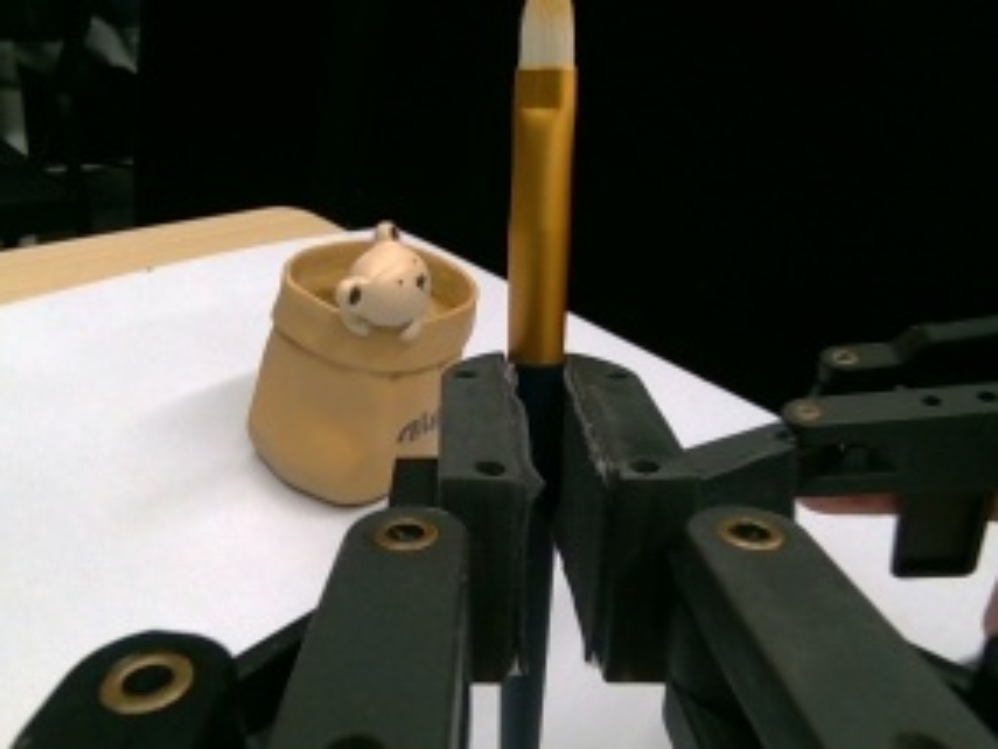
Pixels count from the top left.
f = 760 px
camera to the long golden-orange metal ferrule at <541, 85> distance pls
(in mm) Around 81 mm.
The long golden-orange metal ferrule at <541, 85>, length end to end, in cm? Around 3.3 cm.
